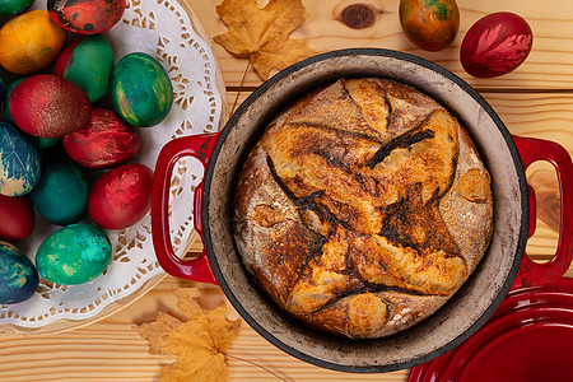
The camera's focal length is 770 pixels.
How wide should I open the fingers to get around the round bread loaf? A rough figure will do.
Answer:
185 mm.
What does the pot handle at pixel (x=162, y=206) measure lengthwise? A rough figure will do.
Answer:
103 mm.
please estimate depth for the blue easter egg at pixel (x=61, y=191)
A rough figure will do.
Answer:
607 mm.
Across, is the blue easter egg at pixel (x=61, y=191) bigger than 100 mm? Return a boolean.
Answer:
False
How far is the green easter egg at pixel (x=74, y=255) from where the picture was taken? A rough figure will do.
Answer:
601 mm.
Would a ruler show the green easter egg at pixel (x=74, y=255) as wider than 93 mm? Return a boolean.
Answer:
False
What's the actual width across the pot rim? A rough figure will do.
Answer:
226 mm.
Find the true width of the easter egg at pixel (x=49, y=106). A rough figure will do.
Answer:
47 mm.
